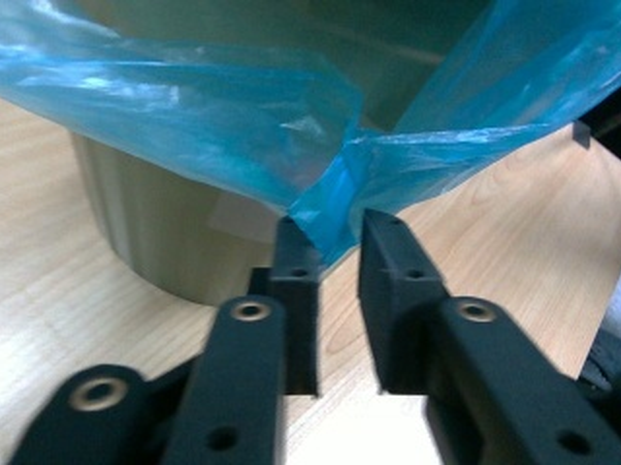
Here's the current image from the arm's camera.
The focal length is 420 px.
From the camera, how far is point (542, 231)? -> 351mm.
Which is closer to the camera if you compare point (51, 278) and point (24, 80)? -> Point (24, 80).
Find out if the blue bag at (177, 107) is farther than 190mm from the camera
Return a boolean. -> False
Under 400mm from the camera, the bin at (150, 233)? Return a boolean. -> True
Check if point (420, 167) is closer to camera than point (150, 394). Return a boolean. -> False
